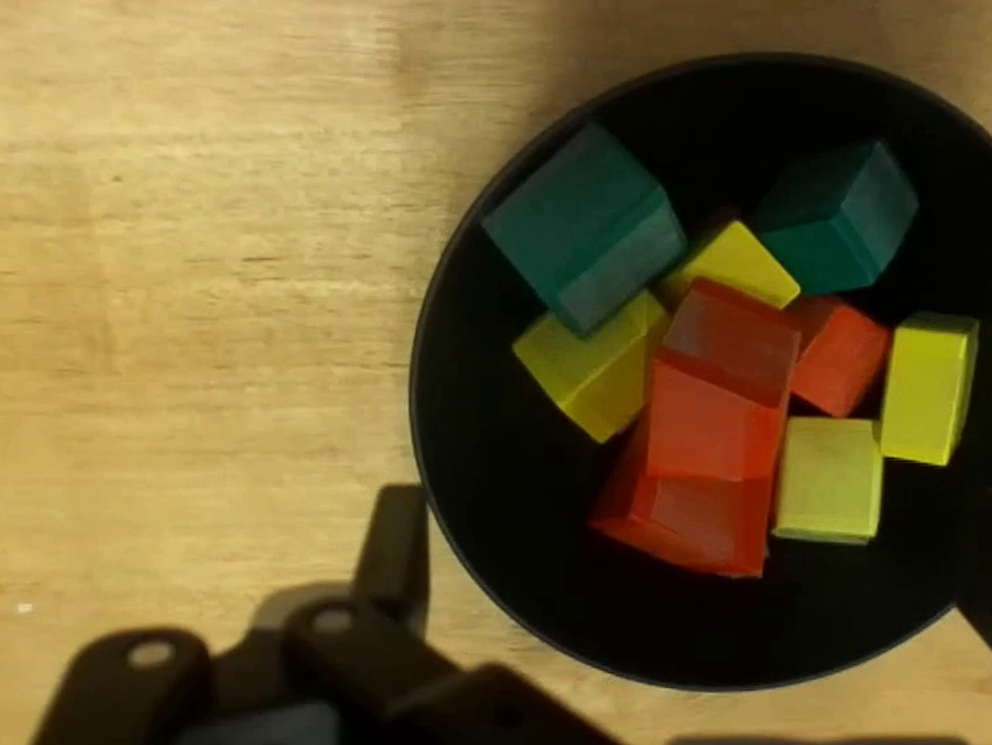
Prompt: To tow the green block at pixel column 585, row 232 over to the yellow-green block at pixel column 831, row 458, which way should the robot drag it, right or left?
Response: right

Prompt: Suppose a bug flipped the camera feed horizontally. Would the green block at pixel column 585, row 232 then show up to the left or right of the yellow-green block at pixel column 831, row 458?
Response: right

